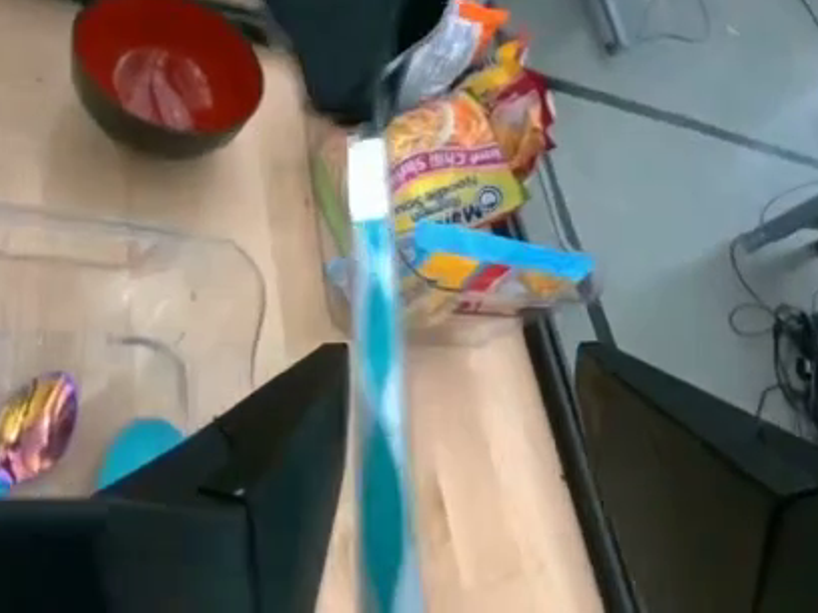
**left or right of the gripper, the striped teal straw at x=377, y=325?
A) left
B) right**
A) left

